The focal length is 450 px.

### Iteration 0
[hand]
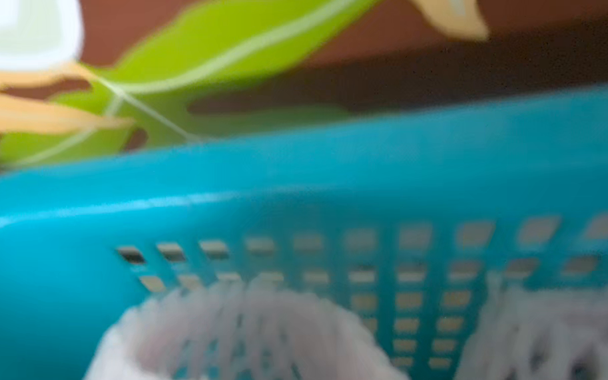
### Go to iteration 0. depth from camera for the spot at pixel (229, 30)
Its depth is about 0.125 m.


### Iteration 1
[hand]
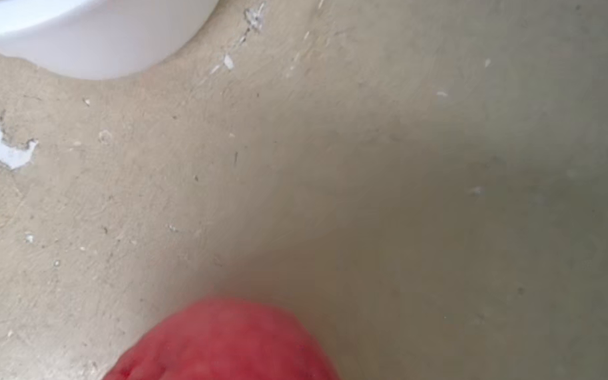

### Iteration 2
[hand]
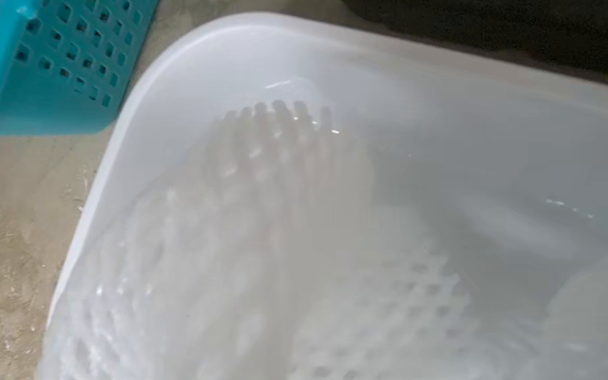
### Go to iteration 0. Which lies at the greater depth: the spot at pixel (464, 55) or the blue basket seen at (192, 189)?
The spot at pixel (464, 55) is the more distant one.

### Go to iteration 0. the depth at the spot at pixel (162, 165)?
The spot at pixel (162, 165) sits about 0.092 m away.

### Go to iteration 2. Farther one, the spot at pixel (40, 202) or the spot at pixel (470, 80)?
The spot at pixel (40, 202) lies farther out.

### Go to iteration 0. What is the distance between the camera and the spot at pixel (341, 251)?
0.102 m.

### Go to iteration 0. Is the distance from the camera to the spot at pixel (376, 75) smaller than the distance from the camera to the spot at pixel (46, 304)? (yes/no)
no

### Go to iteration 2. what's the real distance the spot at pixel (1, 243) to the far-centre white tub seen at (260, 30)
About 0.214 m apart.

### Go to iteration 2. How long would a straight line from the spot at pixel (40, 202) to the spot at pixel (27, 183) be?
Looks like 0.017 m.

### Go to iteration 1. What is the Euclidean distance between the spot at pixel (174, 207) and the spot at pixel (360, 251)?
About 0.056 m apart.

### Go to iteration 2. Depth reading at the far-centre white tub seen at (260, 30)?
Estimated at 0.148 m.

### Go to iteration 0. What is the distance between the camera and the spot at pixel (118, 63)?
Roughly 0.134 m from the viewpoint.

